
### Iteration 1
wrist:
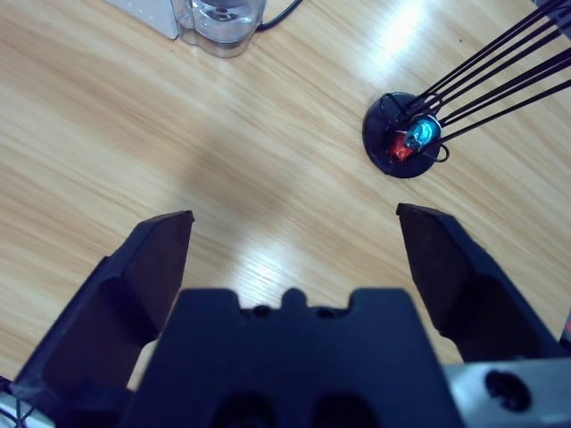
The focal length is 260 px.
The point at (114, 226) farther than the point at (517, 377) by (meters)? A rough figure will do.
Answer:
~0.22 m
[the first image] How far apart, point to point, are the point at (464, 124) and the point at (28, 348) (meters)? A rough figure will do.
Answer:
~0.58 m
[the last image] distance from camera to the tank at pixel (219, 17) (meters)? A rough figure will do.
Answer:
~0.24 m

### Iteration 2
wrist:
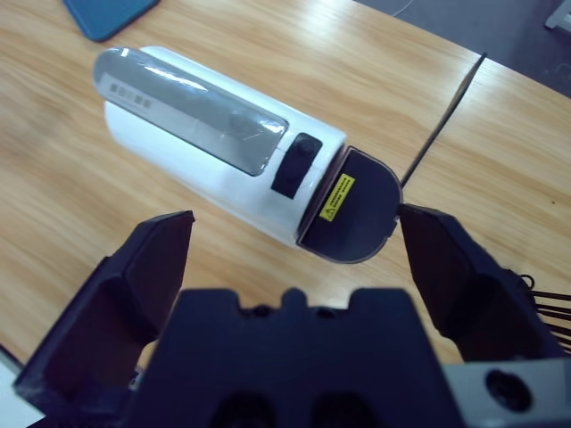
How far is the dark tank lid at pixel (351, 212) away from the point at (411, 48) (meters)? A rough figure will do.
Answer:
~0.38 m
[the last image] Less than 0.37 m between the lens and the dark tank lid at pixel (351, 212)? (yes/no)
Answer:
Yes
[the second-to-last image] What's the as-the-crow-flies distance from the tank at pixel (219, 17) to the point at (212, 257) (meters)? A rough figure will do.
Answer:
~0.23 m
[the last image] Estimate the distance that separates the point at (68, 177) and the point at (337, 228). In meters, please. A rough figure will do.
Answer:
~0.48 m
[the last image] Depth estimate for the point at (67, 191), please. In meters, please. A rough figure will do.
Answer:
~0.44 m
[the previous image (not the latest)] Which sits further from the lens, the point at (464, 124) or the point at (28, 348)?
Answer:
The point at (464, 124)
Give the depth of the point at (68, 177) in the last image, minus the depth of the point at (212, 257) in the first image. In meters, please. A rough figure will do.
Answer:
0.16 m
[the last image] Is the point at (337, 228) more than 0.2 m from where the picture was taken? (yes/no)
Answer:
Yes
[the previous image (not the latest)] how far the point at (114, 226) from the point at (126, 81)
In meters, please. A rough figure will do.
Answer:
~0.15 m
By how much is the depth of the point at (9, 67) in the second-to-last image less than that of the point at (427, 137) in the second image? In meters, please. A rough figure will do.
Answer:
0.17 m
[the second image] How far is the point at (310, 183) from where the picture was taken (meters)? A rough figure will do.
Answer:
~0.19 m
